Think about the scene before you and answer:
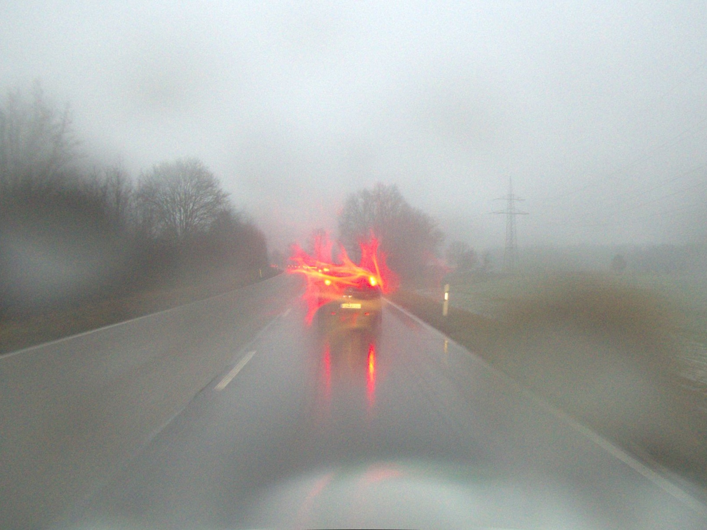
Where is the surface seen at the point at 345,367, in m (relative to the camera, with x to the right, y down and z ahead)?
(-0.19, 2.37, 17.37)

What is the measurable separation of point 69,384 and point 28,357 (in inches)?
140

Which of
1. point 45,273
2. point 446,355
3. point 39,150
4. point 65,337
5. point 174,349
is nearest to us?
point 174,349

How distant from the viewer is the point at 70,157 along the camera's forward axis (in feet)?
89.3

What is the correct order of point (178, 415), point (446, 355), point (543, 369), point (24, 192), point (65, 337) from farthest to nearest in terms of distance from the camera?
point (24, 192)
point (446, 355)
point (65, 337)
point (543, 369)
point (178, 415)

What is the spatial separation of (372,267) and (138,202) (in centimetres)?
2997

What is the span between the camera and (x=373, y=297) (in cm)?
1747

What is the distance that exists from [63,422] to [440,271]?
49.6ft

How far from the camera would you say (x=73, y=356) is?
1169 cm

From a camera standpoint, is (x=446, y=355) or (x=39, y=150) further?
(x=39, y=150)

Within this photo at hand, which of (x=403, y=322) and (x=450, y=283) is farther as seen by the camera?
(x=450, y=283)

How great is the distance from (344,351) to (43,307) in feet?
37.1

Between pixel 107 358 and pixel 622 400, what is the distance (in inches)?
312

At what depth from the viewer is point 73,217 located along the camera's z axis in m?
30.5

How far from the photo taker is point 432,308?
822 inches

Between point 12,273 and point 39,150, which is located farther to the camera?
point 39,150

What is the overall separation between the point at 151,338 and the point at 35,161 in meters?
18.7

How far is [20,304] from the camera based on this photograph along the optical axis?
898 inches

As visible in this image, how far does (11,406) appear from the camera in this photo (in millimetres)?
7684

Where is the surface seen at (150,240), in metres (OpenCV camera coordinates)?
(-13.18, -1.55, 46.32)

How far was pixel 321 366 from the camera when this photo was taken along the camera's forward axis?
17.4m

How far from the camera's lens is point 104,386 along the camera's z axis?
8.94 meters

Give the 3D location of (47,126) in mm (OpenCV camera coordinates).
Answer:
(-12650, -5462, 29497)
